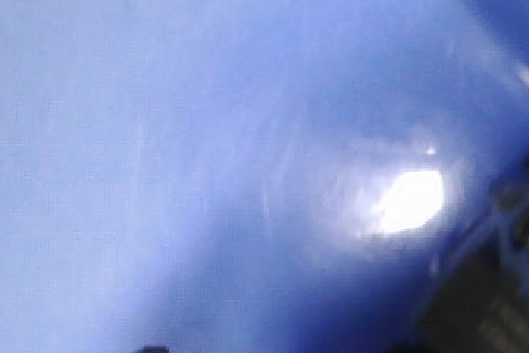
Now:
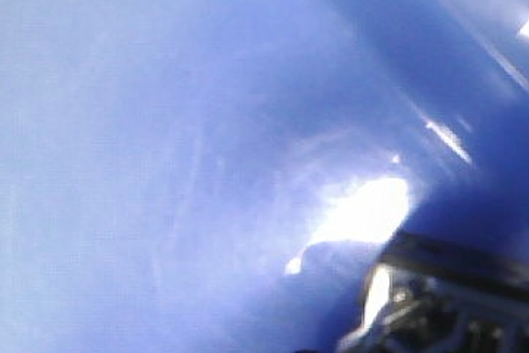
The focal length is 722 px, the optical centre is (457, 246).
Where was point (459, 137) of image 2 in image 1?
out of view
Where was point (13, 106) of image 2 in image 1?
[144, 49]
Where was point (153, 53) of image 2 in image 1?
[270, 3]
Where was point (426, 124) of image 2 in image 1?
[513, 70]
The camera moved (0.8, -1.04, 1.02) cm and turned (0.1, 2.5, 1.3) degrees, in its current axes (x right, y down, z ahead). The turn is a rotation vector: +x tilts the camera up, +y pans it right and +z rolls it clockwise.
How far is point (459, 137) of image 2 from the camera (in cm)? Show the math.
Match in image 1: out of view, so can't triangulate
Estimated depth ≈ 10.7 cm
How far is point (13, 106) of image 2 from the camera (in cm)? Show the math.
Match in image 1: (144, 49)
Lens distortion: too large to triangulate
Estimated depth ≈ 10.8 cm
